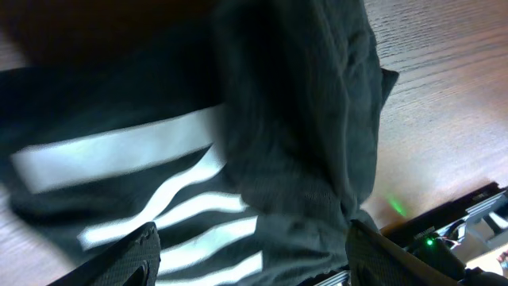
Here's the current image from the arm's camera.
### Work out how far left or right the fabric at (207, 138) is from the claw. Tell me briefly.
It's 0.022 m left.

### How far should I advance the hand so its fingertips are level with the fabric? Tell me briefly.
About 0.042 m along the axis.

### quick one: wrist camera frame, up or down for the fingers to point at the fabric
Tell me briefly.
Head up to aim at the fabric.

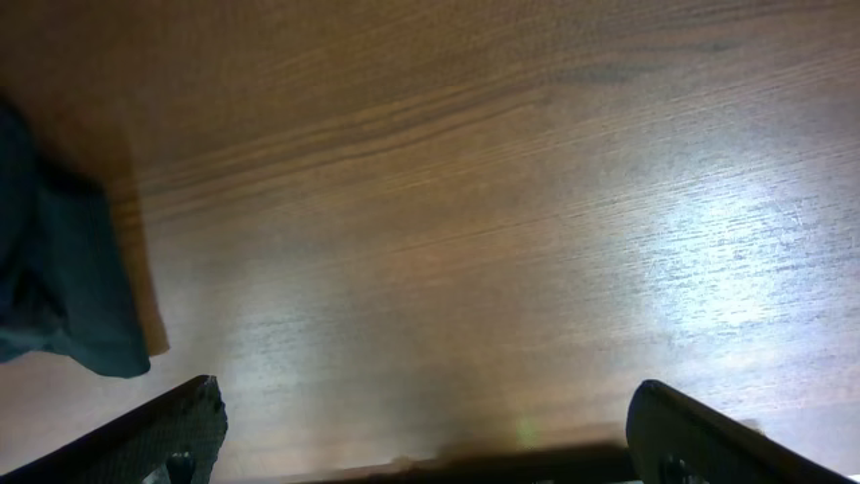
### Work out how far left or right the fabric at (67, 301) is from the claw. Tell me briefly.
It's 0.292 m left.

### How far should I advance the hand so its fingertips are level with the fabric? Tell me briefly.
About 0.224 m along the axis.

